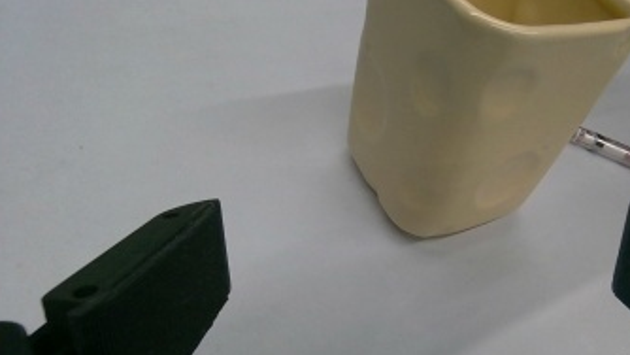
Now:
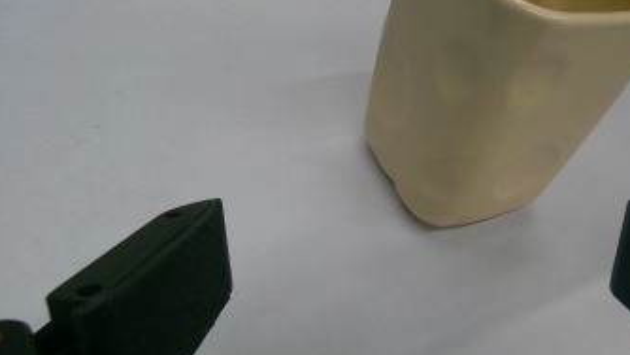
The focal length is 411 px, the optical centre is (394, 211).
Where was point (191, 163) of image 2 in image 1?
[175, 181]
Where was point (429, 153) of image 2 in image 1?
[408, 166]
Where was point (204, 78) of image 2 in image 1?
[189, 95]
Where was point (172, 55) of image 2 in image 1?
[157, 73]
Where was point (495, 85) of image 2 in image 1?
[466, 99]
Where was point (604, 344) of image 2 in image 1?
[590, 350]
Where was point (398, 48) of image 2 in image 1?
[375, 62]
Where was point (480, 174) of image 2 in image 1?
[459, 185]
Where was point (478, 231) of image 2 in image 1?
[463, 240]
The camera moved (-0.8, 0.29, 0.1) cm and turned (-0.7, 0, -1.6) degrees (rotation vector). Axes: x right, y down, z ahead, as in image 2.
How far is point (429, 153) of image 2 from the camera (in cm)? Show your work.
Same point in image 1: (408, 166)
Lens distortion: small
Without the rotation = (408, 166) rotated by (0.7, 0, 1.6) degrees = (409, 161)
Shift in x = 409 - 429 = -20 px
Pixels from centre = 409 - 394 = 15 px
Depth = (focal length × move right - pixels from centre × move ahead) / shift = (411 × (-0.8) - 15 × 0.1) / (-20) = (-328.8 - 1.5) / (-20) = -330.3 / (-20) = 16.5 cm
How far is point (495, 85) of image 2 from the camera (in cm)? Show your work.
Same point in image 1: (466, 99)
Lens distortion: small
Without the rotation = (466, 99) rotated by (0.7, 0, 1.6) degrees = (469, 96)
Shift in x = 469 - 495 = -26 px
Pixels from centre = 469 - 394 = 75 px
Depth = (focal length × move right - pixels from centre × move ahead) / shift = (411 × (-0.8) - 75 × 0.1) / (-26) = (-328.8 - 7.5) / (-26) = -336.3 / (-26) = 12.9 cm
